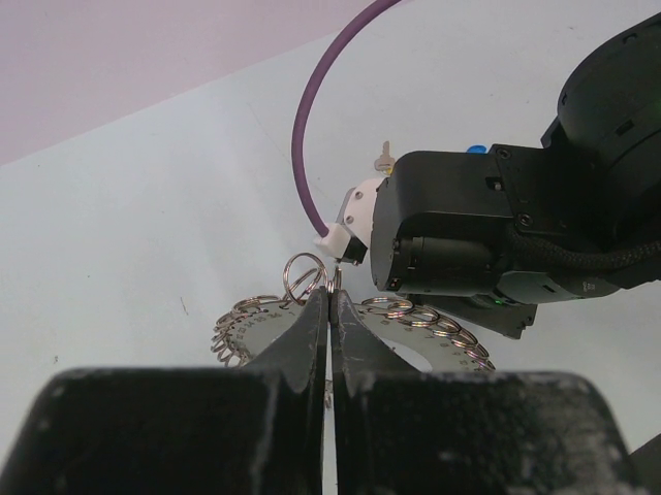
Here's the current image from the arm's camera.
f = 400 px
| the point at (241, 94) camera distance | 621 mm |
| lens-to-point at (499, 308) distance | 275 mm |
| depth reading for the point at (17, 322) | 434 mm |
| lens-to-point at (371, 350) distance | 91 mm |
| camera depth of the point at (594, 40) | 600 mm |
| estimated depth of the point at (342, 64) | 636 mm |
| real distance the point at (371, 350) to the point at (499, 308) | 212 mm |
